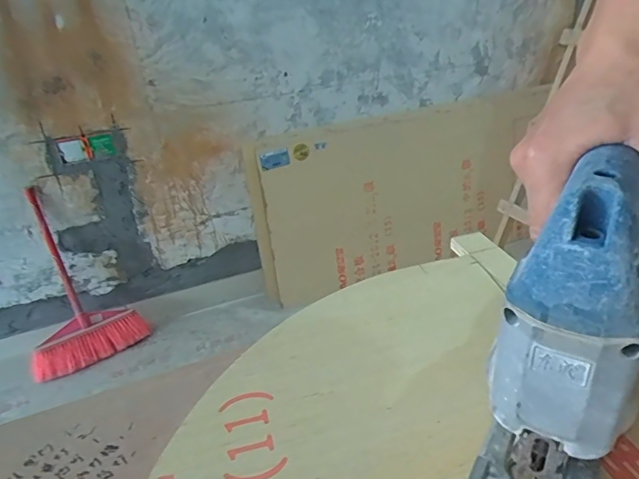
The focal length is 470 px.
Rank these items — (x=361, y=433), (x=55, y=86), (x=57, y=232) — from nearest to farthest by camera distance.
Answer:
1. (x=361, y=433)
2. (x=55, y=86)
3. (x=57, y=232)

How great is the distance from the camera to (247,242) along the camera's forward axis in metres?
1.724

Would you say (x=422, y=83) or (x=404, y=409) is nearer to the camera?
(x=404, y=409)

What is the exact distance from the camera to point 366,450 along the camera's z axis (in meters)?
0.329

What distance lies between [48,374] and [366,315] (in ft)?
4.388

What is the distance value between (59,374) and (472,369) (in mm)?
1430

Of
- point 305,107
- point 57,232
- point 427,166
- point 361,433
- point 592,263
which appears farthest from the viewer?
point 427,166

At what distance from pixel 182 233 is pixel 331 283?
567 millimetres

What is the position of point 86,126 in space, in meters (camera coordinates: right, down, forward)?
(-0.658, -0.320, 1.322)

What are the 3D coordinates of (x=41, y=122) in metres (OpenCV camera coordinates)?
(-0.744, -0.313, 1.251)

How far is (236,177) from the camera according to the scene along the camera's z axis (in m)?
1.599

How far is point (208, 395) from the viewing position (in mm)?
380

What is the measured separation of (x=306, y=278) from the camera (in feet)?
5.630

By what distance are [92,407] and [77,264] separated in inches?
48.58

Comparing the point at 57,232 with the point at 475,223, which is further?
the point at 475,223

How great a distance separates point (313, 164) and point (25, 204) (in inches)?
34.47

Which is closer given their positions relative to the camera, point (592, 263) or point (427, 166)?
point (592, 263)

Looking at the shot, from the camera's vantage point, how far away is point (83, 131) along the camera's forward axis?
51.72 inches

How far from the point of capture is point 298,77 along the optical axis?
5.176 ft

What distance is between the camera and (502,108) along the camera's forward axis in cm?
188.3

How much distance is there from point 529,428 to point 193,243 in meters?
1.484

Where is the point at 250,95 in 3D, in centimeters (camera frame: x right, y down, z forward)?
(-22.5, -47.1, 152.3)

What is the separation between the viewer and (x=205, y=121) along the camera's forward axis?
4.859ft
